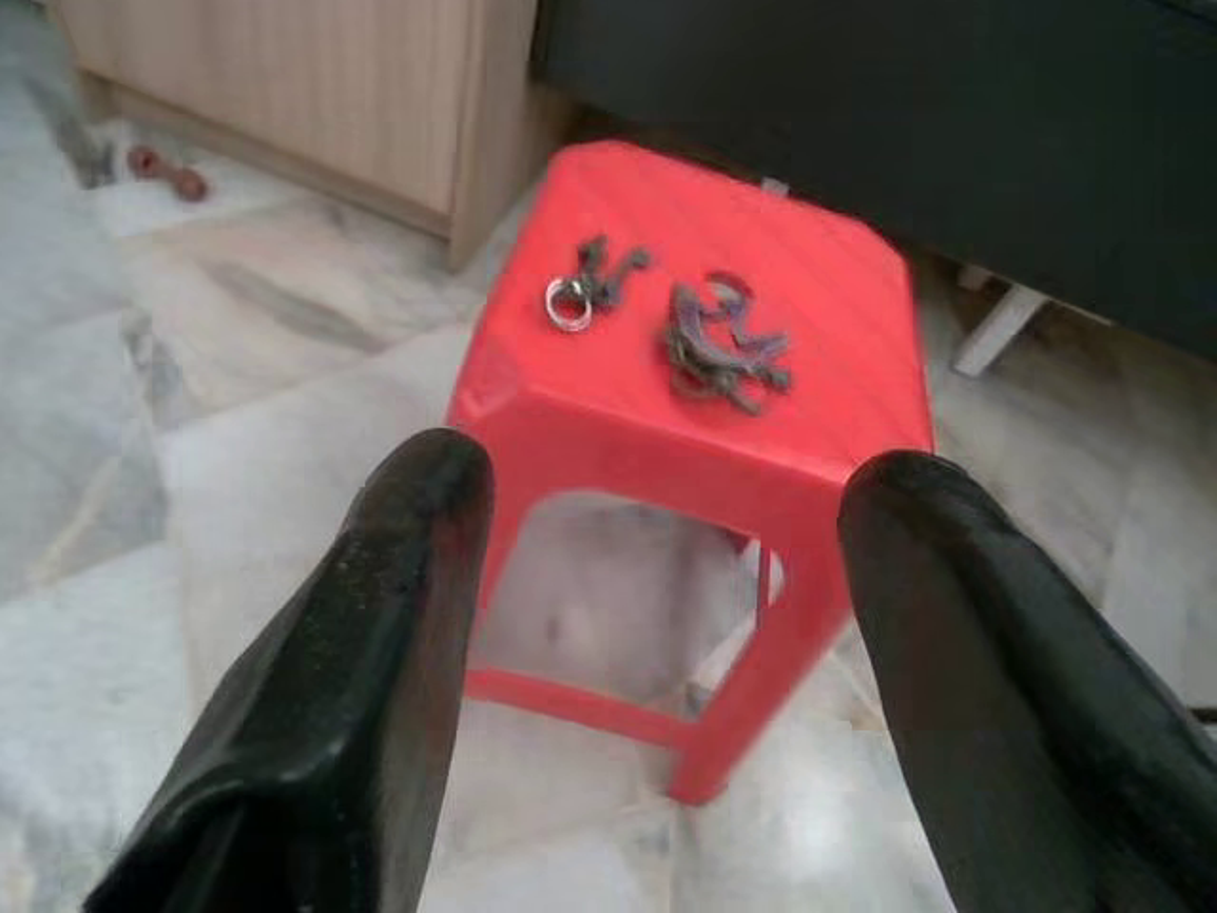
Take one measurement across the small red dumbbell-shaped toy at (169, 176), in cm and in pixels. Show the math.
Physical span ≈ 11.4 cm
Edges: (127, 153), (204, 195)
Span in the image = √((204 - 127)² + (195 - 153)²) = 88 px
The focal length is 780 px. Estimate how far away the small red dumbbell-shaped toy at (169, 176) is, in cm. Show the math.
Depth = focal length × physical span / span in the image = 780 × 11.4 / 88 = 101.0 cm
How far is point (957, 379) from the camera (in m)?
1.219
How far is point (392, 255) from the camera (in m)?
1.057
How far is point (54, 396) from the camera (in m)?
0.816
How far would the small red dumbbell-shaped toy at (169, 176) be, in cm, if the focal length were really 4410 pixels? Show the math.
Depth = focal length × physical span / span in the image = 4410 × 11.4 / 88 = 571.3 cm
